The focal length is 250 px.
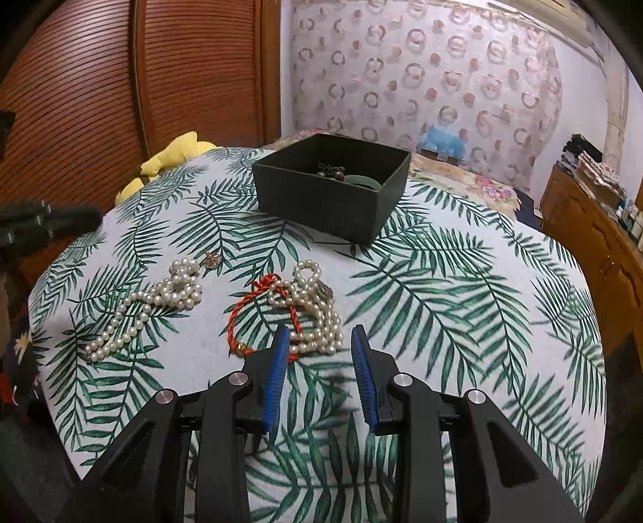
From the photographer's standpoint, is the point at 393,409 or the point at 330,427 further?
the point at 330,427

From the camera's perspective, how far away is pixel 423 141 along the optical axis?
1.69 meters

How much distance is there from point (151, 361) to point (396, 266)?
0.671 ft

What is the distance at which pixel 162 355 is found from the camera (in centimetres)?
14.1

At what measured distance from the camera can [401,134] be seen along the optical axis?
1.75m

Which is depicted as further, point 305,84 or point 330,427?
point 305,84

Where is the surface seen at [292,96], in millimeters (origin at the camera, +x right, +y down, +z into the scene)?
(-263, -1647, 1903)

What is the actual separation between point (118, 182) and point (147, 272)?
2.757ft

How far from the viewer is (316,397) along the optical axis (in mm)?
128

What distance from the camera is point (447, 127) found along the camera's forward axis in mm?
1528

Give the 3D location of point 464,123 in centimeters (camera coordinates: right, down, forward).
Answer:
(112.3, -115.1, 143.0)

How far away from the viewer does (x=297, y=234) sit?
0.755ft

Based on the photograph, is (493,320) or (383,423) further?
(493,320)

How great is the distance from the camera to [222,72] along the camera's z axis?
0.82m

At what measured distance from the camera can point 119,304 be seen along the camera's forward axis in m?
0.17

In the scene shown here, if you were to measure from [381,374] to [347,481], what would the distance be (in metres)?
0.07

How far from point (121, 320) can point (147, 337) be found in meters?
0.04

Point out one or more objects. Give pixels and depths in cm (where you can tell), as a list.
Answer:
- wooden slatted door [120, 81]
- black open box [333, 188]: 19.1 cm
- long pearl necklace [157, 300]
- red cord bracelet [257, 309]
